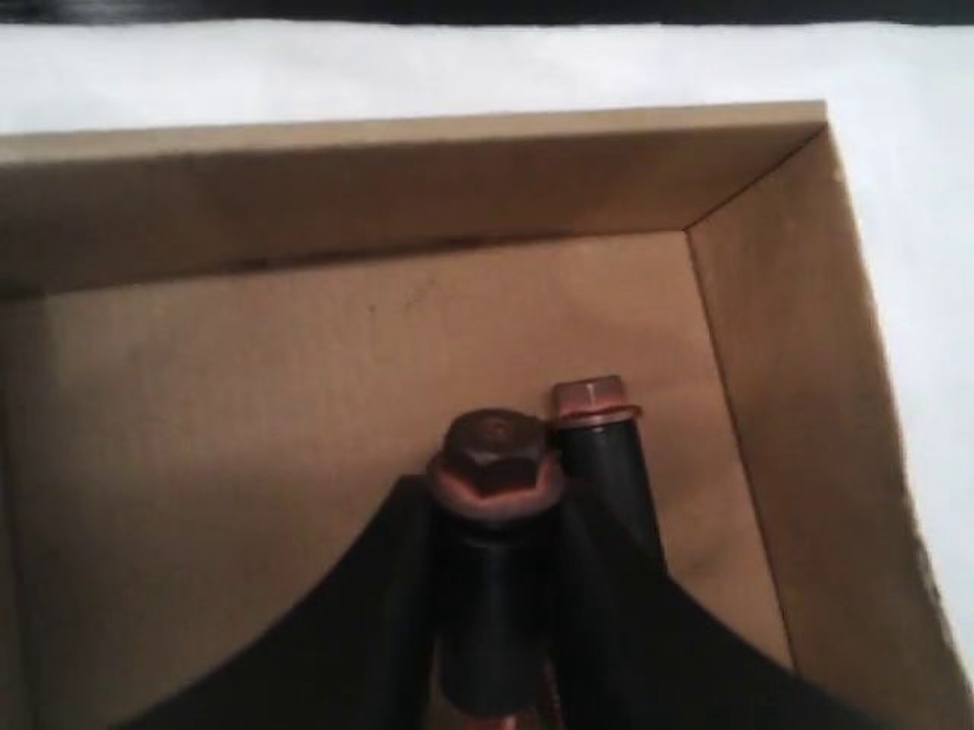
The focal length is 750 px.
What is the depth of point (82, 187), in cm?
10.0
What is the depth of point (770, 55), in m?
0.20
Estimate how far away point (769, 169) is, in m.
0.14
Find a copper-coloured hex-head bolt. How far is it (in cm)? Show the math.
Position in the image: (495, 470)
Opposite edges: (429, 465), (557, 465)
Size in the image = 557 - 429 = 128 px
Real size ≈ 1.7 cm
Depth = focal length × real size / size in the image = 750 × 1.7 / 128 = 10.0 cm
